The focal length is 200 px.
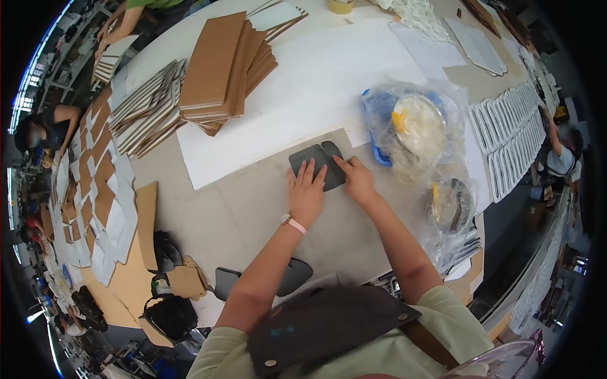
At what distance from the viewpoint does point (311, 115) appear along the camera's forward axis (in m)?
0.500

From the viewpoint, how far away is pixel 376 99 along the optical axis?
36.7 centimetres

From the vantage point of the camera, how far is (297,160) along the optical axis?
502mm

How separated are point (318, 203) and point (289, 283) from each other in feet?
0.803

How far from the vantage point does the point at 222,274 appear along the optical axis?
0.521 m

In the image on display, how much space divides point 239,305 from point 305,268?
260 millimetres

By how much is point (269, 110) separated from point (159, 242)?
0.512 metres

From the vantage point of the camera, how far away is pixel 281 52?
48.4cm

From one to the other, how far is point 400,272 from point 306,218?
236 mm

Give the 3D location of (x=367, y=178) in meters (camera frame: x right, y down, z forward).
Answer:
(0.160, -0.038, 0.433)

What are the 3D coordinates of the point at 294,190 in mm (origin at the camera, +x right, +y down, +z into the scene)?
(-8, -9, 452)

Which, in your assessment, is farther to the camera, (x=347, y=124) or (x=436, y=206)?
(x=347, y=124)

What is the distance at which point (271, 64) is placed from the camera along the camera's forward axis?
46.6 cm

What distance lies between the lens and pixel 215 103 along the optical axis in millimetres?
359

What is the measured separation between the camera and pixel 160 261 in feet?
1.582

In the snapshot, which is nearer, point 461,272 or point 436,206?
point 436,206

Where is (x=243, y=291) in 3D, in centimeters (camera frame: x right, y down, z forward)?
(-9.8, 17.3, 30.5)

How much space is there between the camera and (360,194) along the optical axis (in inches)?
16.91

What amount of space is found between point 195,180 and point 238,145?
16.7cm

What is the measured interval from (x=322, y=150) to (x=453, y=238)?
449mm
